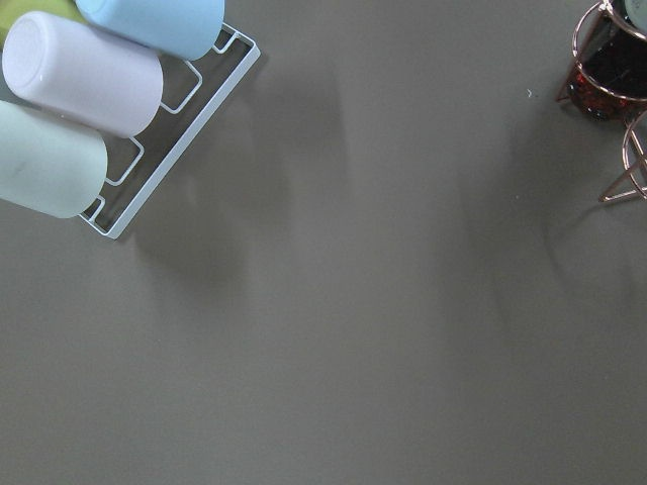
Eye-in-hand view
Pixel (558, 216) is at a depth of 0.36 meters.
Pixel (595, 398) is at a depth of 0.33 meters.
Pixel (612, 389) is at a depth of 0.33 meters.
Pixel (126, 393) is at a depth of 0.40 meters.
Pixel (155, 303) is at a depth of 0.42 meters.
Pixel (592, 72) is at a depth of 0.32 meters.
